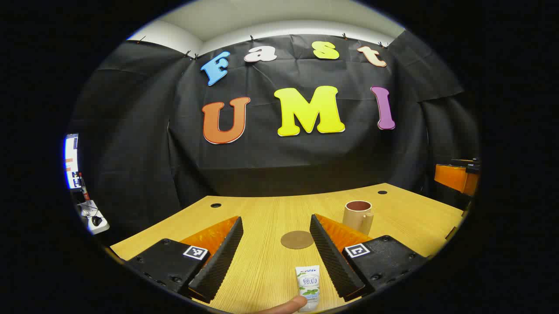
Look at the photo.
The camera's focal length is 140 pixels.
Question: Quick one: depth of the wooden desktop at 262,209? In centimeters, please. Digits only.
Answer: 54.5

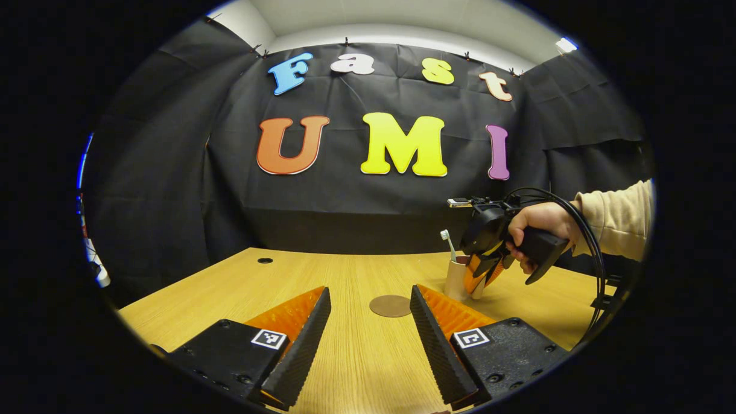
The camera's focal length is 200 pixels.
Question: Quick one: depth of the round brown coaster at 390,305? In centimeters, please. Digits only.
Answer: 33.8

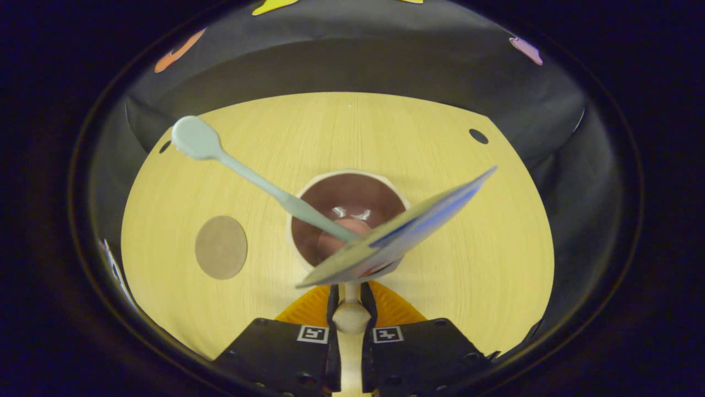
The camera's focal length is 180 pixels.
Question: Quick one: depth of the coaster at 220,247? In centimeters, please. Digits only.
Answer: 17.4

